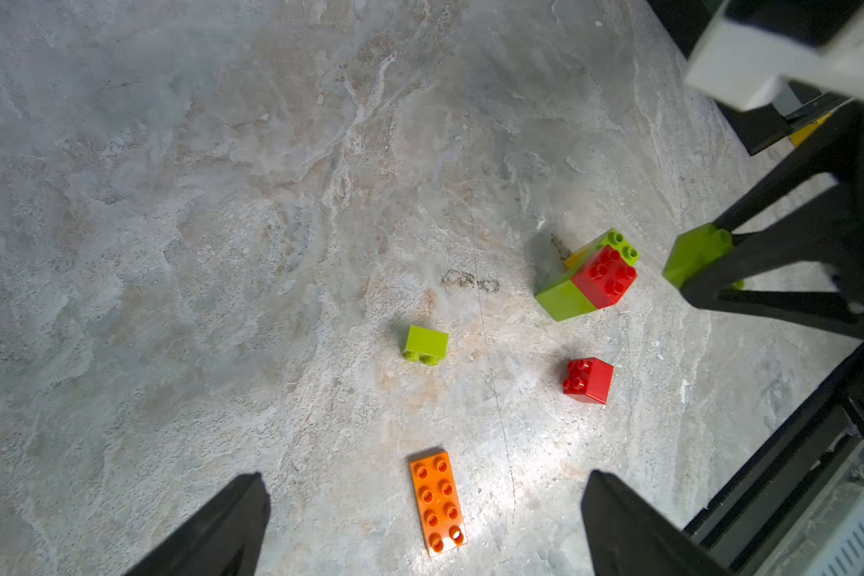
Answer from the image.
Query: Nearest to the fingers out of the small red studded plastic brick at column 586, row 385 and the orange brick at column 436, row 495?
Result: The orange brick
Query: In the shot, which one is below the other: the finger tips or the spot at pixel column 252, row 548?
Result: The spot at pixel column 252, row 548
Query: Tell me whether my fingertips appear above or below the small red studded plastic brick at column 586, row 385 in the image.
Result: Below
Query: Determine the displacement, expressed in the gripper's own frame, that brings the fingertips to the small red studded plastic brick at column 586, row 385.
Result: Right by 13.6 cm, then down by 9.8 cm, then forward by 15.5 cm
